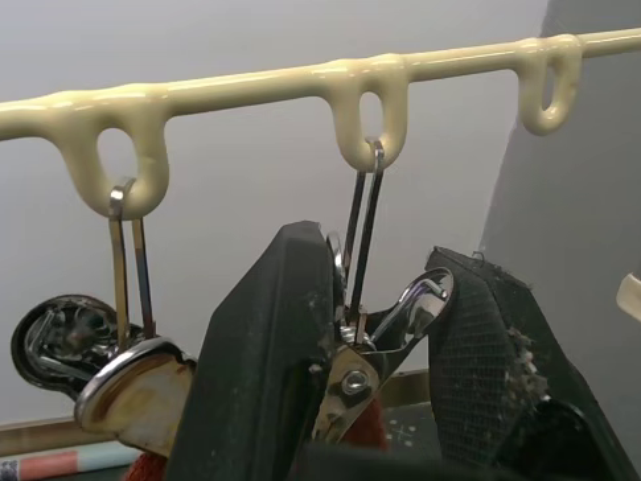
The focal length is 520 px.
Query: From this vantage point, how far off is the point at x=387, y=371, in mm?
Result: roughly 96 mm
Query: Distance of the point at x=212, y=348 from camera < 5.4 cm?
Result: no
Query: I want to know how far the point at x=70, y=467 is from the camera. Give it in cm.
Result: roughly 87.2 cm
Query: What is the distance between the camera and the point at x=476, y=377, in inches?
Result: roughly 2.9 in
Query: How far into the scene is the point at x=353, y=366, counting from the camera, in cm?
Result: roughly 9.3 cm
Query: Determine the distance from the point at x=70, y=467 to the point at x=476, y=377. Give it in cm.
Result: roughly 98.0 cm
